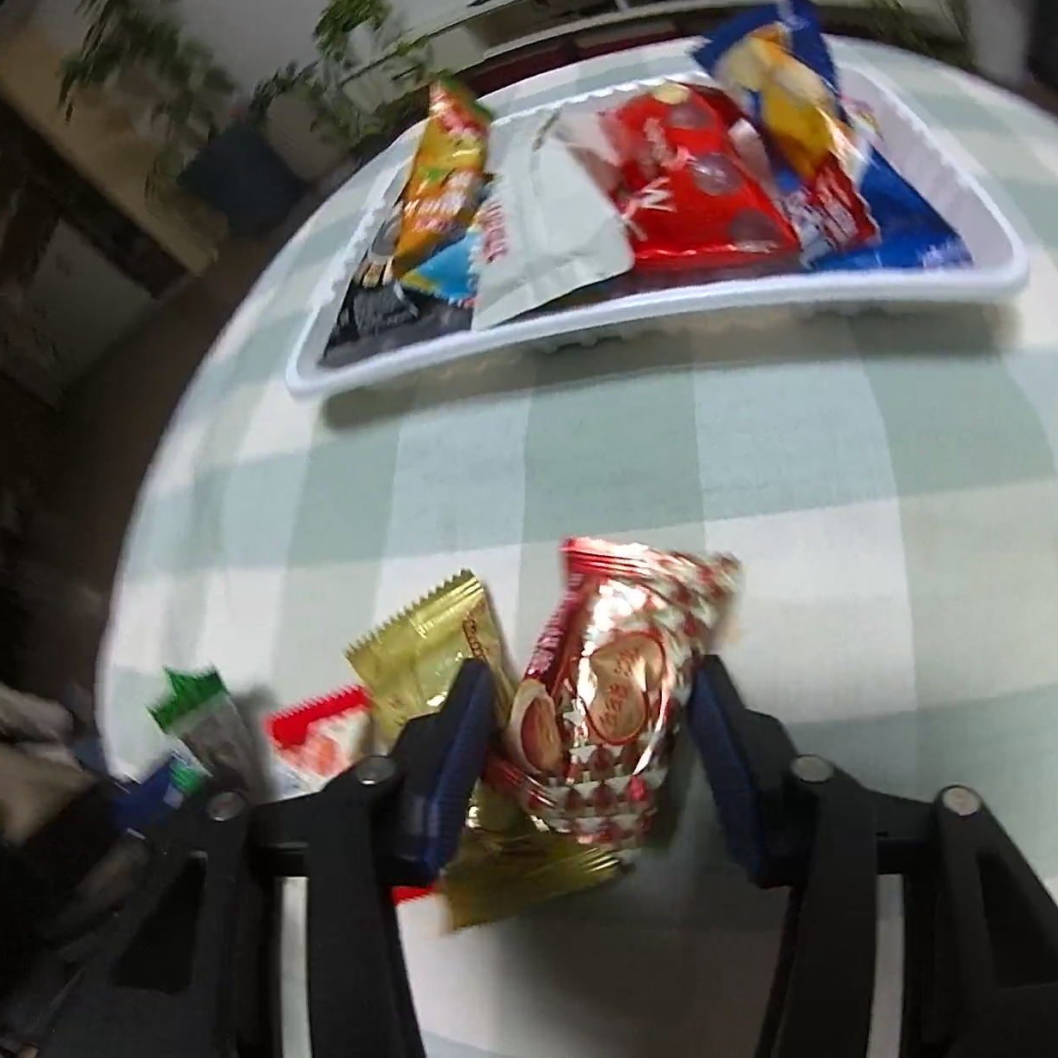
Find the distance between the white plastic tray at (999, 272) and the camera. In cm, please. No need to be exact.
About 10 cm from the camera.
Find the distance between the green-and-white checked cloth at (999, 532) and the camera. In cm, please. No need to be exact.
About 11 cm from the camera.
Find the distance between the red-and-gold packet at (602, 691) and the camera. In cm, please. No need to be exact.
About 12 cm from the camera.
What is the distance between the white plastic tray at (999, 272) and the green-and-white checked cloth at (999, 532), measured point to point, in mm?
I'd say 77 mm.
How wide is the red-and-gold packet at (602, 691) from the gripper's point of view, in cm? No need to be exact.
I'd put it at 4 cm.
